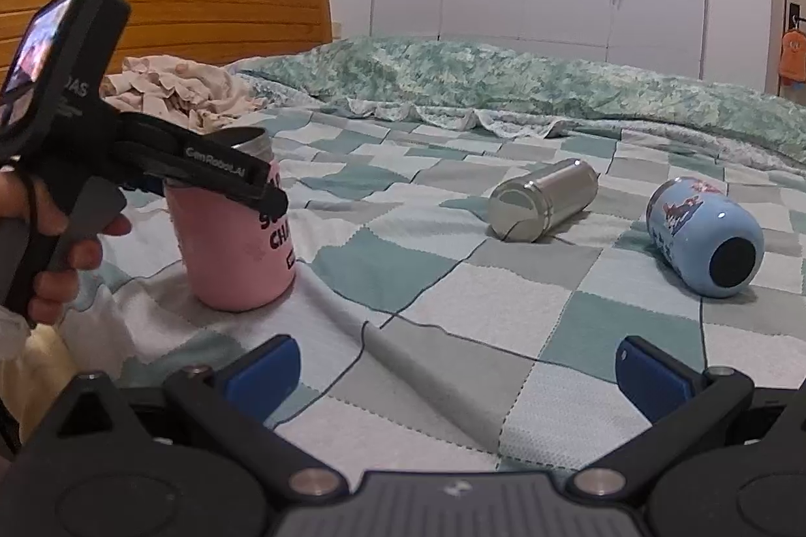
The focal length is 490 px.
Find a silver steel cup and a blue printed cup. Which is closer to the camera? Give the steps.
Silver steel cup: pixel (539, 201), depth ≈ 45.2 cm
Blue printed cup: pixel (707, 236), depth ≈ 35.8 cm
Compare the depths: 35.8 < 45.2
Answer: blue printed cup
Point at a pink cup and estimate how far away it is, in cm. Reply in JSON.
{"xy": [233, 248], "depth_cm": 28.4}
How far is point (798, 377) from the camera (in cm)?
24.7
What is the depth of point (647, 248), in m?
0.458
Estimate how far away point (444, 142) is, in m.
0.880
